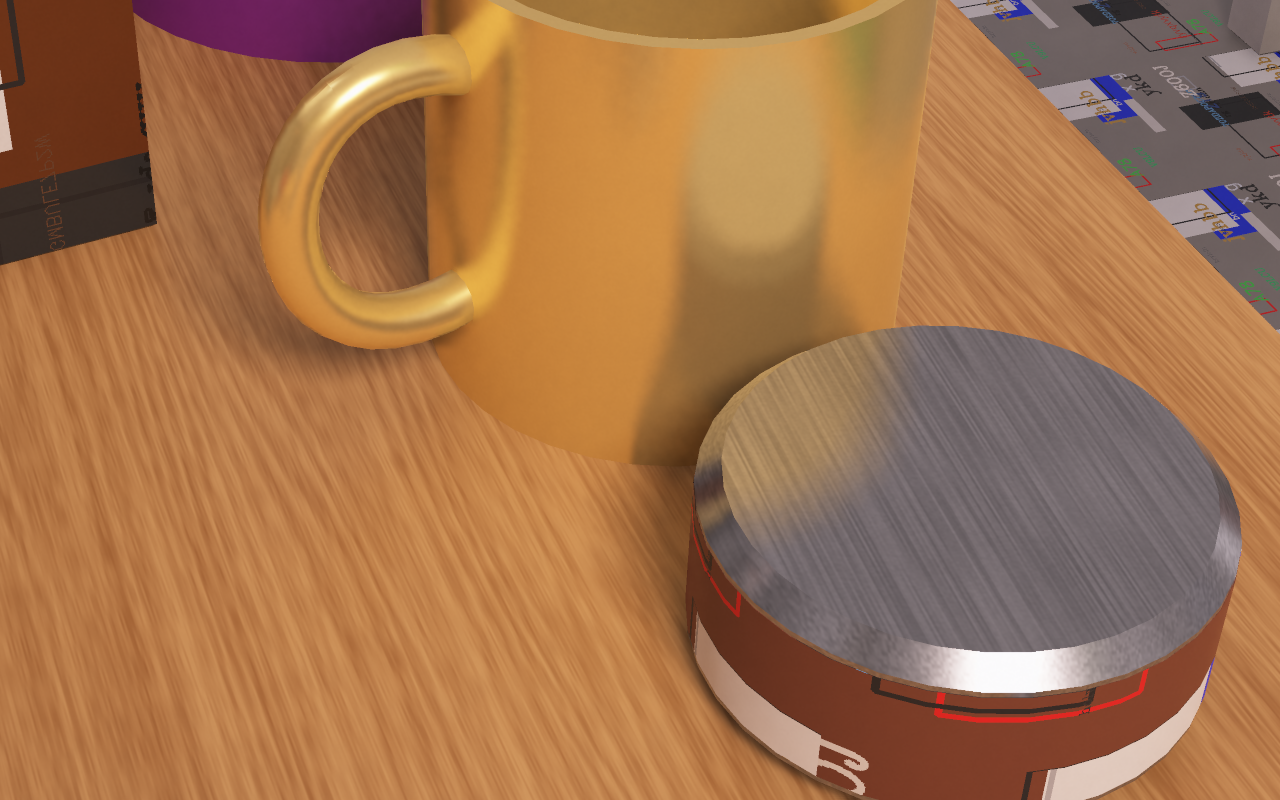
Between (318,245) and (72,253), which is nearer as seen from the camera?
(318,245)

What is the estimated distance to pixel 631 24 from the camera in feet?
1.50

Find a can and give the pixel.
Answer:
[958, 567]

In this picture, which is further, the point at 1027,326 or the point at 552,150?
the point at 1027,326

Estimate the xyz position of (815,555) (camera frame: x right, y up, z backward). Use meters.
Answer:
(0.026, -0.023, -0.348)

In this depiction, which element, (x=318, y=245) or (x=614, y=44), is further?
(x=318, y=245)

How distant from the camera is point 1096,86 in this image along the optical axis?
198.1cm

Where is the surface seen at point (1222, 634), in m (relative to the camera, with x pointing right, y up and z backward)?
(0.096, -0.039, -0.388)

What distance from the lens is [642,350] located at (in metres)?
0.40

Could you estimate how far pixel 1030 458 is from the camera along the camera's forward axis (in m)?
0.37

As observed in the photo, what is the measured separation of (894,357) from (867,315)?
0.03m

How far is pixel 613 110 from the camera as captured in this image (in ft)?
1.22

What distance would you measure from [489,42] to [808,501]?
0.09m

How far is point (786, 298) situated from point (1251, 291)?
142.9 cm

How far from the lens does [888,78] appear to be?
0.39 m

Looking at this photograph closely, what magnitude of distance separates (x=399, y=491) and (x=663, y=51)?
0.10 metres

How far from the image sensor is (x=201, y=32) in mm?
520

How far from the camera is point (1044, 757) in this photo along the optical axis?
1.125ft
